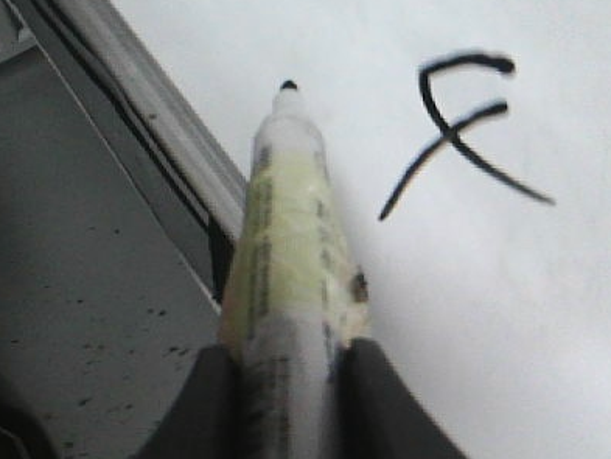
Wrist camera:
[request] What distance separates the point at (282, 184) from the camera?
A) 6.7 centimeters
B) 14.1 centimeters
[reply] B)
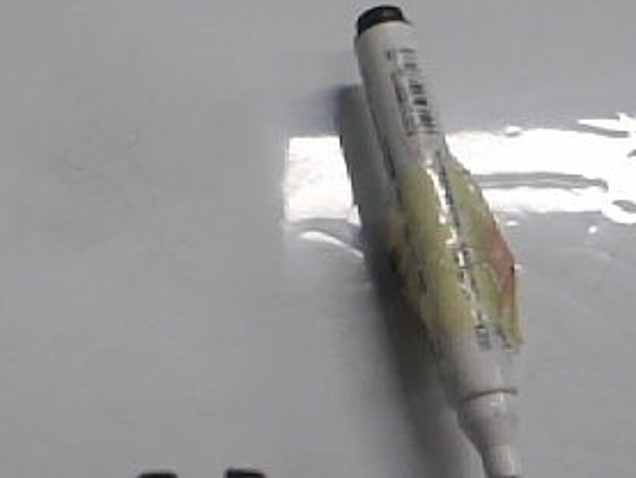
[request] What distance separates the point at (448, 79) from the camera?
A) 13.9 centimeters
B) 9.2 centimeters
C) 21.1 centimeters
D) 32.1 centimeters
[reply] D)
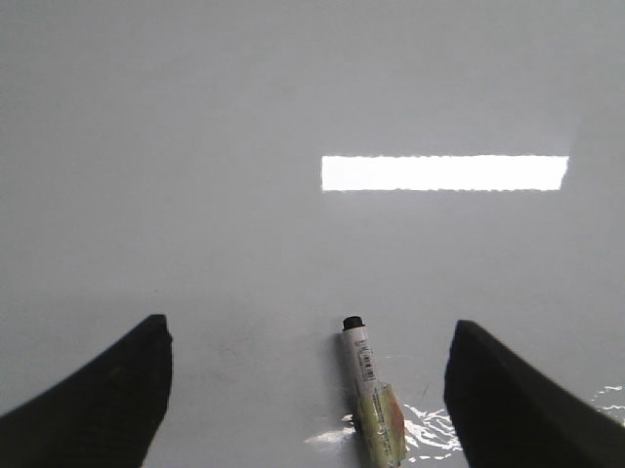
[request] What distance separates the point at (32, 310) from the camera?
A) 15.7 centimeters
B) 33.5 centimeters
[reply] B)
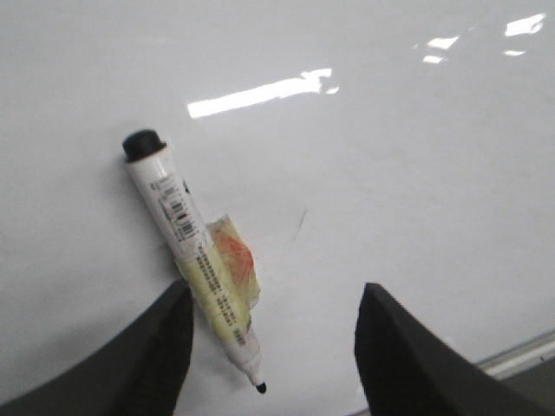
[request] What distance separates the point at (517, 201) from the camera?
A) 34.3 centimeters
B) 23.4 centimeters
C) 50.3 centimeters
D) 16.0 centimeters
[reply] B)
